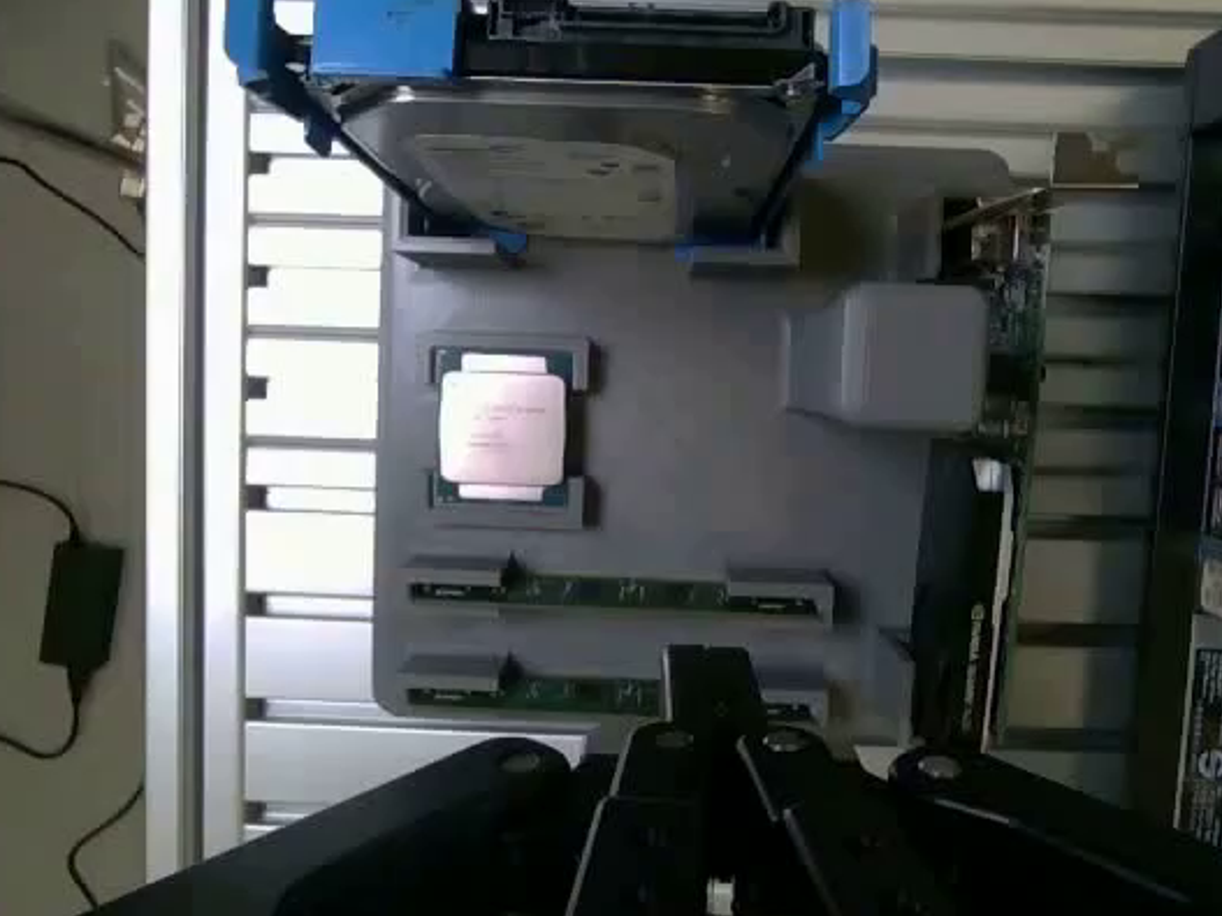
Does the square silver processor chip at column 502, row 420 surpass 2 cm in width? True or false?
True.
